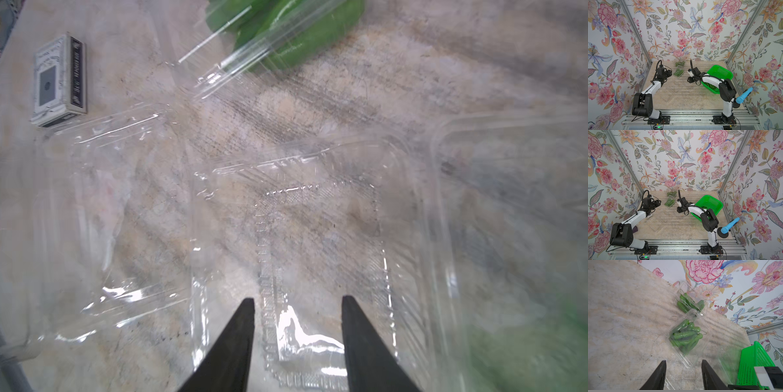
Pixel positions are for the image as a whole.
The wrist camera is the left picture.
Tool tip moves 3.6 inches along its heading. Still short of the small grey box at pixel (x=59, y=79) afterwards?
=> yes
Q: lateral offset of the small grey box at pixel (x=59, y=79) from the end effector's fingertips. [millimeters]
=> left: 280 millimeters
